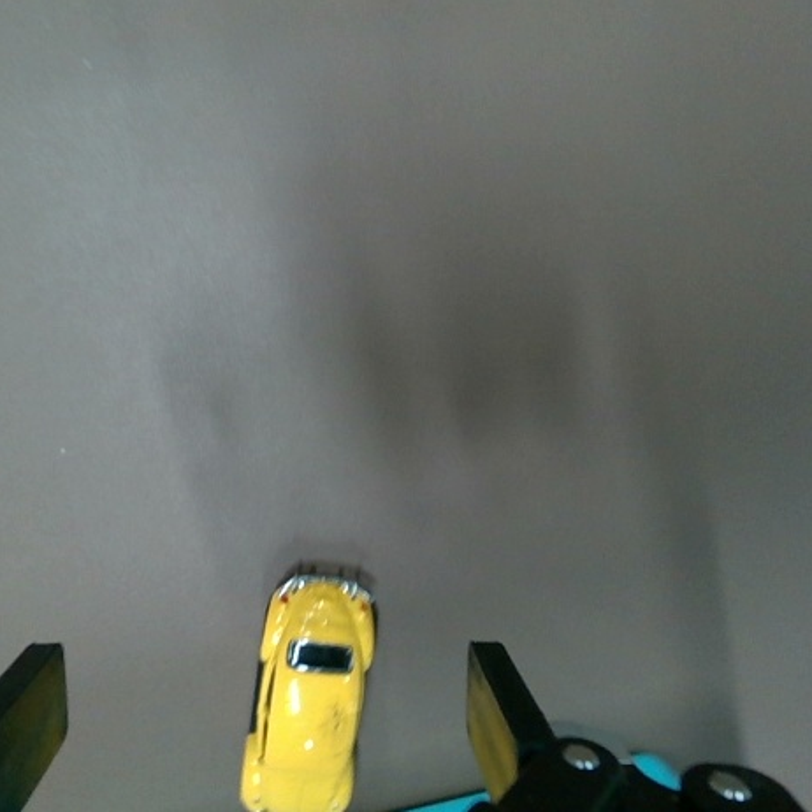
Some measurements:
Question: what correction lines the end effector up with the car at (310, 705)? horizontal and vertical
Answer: Right 1.0 centimetres, down 6.7 centimetres

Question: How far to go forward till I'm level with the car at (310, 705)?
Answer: Roughly 9.7 centimetres

